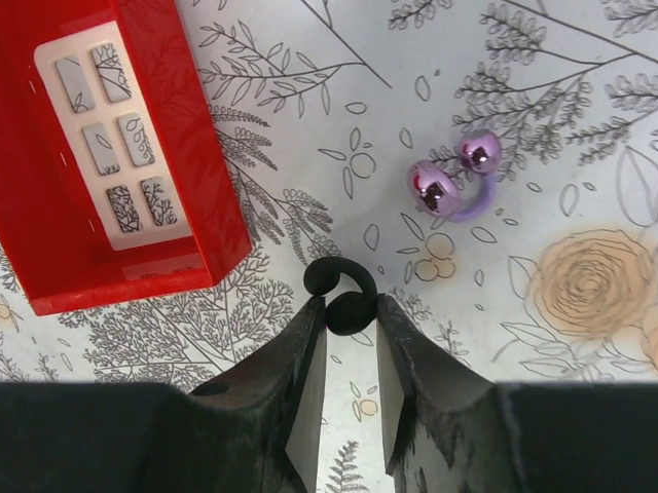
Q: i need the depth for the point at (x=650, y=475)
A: 2.8 centimetres
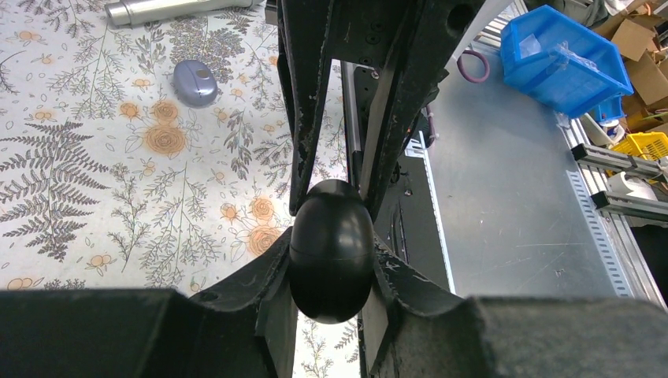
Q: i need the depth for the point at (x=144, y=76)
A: 42.8 centimetres
